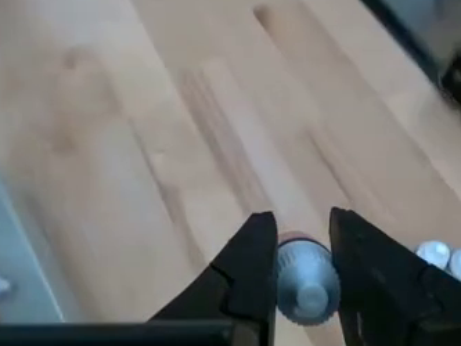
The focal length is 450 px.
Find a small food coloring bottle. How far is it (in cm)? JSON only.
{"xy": [301, 281], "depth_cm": 8.6}
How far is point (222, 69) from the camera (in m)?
0.383
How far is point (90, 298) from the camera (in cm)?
30.2
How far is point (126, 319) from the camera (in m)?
0.295
